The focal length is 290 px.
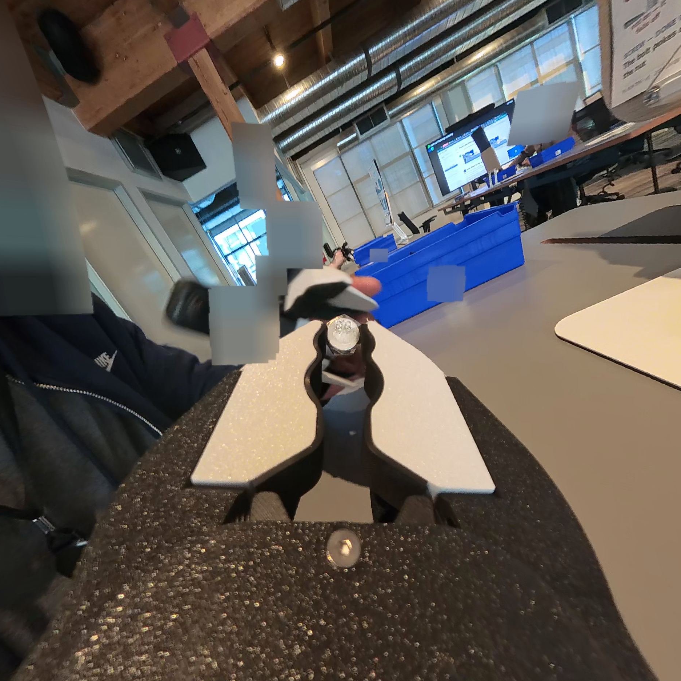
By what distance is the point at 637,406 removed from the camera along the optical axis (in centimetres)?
17.7

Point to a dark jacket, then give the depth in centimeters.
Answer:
(67, 390), 29.0 centimeters

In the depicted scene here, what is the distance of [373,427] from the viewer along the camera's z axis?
0.252 ft

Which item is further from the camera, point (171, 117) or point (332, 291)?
point (171, 117)

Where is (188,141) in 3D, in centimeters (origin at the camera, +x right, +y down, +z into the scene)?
(-196.5, -256.5, 381.0)

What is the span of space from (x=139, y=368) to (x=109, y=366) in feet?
0.133

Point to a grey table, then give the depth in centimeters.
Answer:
(558, 428), 19.0 centimeters

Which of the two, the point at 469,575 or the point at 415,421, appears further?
the point at 415,421

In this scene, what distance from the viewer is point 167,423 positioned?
0.370 m

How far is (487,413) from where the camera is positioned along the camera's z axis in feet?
0.272

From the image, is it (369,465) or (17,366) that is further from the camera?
(17,366)

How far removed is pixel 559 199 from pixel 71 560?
3664 mm

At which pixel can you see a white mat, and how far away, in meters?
[641, 325], 0.233 meters

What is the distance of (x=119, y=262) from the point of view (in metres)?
2.506

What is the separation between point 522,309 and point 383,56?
5.070 meters

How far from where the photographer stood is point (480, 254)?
1.603 ft

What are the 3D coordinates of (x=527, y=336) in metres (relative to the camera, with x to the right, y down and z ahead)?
(0.192, -0.004, 0.301)

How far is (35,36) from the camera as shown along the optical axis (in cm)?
231.6

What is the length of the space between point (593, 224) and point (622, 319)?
38.5 cm

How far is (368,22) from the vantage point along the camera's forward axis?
3957 mm
